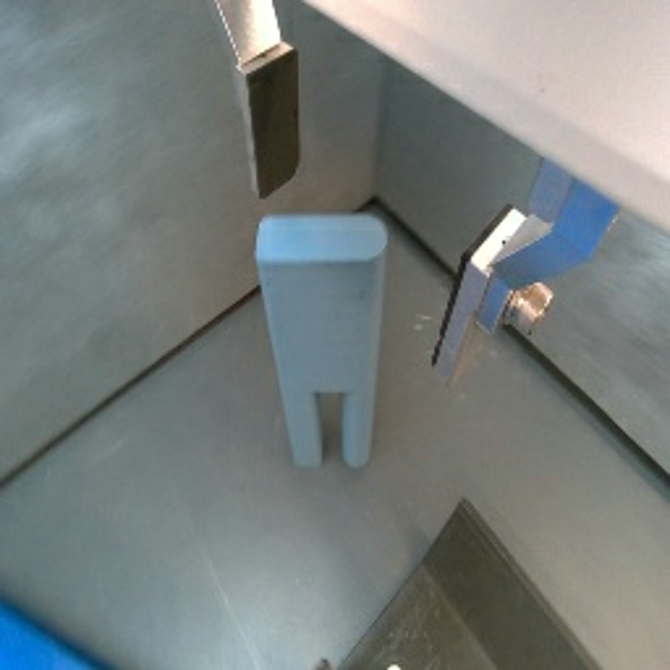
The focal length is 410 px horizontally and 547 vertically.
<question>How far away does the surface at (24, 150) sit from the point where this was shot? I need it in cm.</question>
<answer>Estimated at 27.2 cm.</answer>
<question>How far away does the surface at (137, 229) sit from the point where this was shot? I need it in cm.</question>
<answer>Estimated at 30.4 cm.</answer>
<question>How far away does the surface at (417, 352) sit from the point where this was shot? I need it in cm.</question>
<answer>Estimated at 31.9 cm.</answer>
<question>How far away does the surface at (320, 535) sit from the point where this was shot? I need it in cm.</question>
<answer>Estimated at 26.0 cm.</answer>
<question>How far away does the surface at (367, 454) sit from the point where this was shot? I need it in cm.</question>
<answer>Estimated at 27.1 cm.</answer>
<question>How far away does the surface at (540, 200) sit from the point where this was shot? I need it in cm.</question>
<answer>Estimated at 9.1 cm.</answer>
